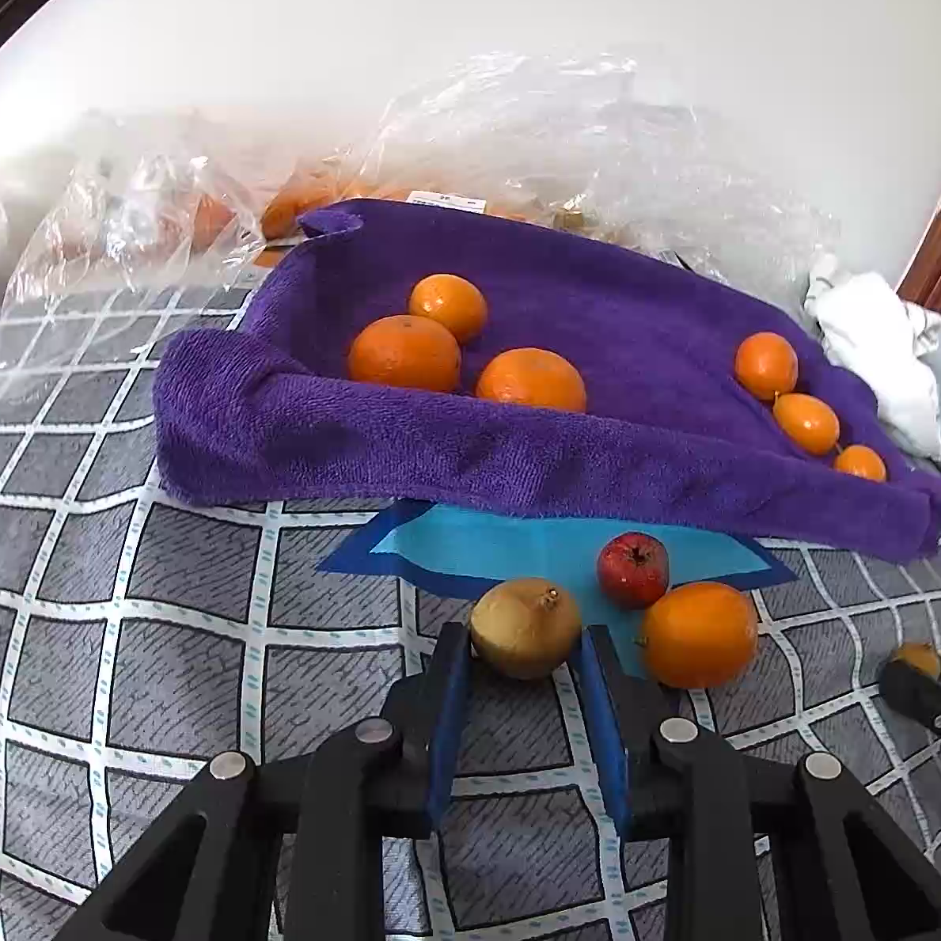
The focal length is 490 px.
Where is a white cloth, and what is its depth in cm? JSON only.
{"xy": [871, 332], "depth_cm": 32.0}
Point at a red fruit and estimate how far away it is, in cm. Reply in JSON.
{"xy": [634, 560], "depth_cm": 14.0}
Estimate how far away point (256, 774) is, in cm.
6.4
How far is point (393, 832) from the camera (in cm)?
6.4
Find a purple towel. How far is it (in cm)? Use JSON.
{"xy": [260, 414], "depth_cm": 11.3}
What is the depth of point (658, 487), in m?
0.162
